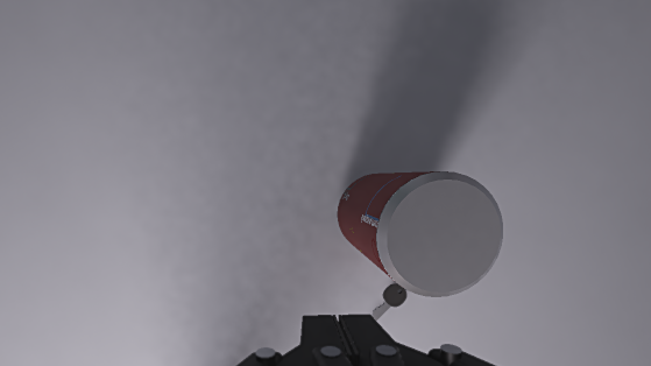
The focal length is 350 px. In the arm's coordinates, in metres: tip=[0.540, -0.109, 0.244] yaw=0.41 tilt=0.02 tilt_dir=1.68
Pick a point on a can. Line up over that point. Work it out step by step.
Can: pixel (424, 229)
Going straight down, the gripper lands at: (296, 240)
Gap right in the image ≈ 0.056 m
Gap up in the image ≈ 0.027 m
Image right, in the arm's axes = (cos(yaw), sin(yaw)) = (cos(0.41), sin(0.41)) = (0.917, 0.399)
Image up, in the arm's axes = (-sin(yaw), cos(yaw)) = (-0.399, 0.917)
Move = gap right × image right + gap up × image up = 0.056 × (0.917, 0.399) + 0.027 × (-0.399, 0.917) = (0.041, 0.047) m
New position = tip + move = (0.540, -0.109) + (0.041, 0.047) = (0.581, -0.062) m
Distance to move = √(0.041² + 0.047²) = 0.062 m
Lined up to begin with (within 0.02 m)? 0.062 ≥ 0.02, so no
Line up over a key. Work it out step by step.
Key: pixel (390, 300)
Going straight down, the gripper lands at: (296, 240)
Gap right in the image ≈ 0.080 m
Gap up in the image ≈ -0.053 m
Image right, in the arm's axes = (cos(yaw), sin(yaw)) = (cos(0.41), sin(0.41)) = (0.917, 0.399)
Image up, in the arm's axes = (-sin(yaw), cos(yaw)) = (-0.399, 0.917)
Move = gap right × image right + gap up × image up = 0.080 × (0.917, 0.399) + (-0.053) × (-0.399, 0.917) = (0.095, -0.017) m
New position = tip + move = (0.540, -0.109) + (0.095, -0.017) = (0.635, -0.126) m
Distance to move = √(0.095² + (-0.017)²) = 0.097 m
Lined up to begin with (within 0.02 m)? 0.097 ≥ 0.02, so no
